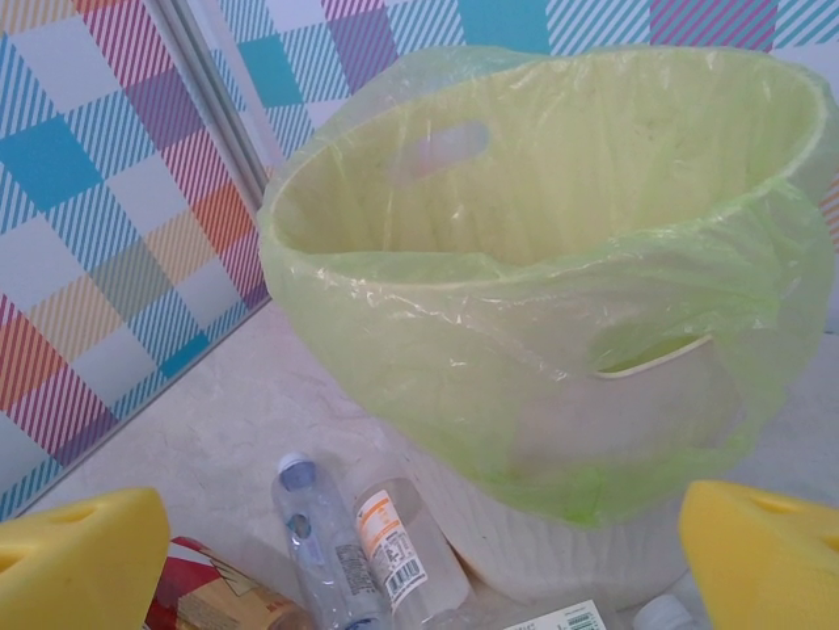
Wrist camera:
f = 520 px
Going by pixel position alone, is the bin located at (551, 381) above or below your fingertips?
above
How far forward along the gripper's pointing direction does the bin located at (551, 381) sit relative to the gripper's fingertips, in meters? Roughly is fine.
0.08 meters
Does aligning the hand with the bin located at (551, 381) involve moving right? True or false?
true
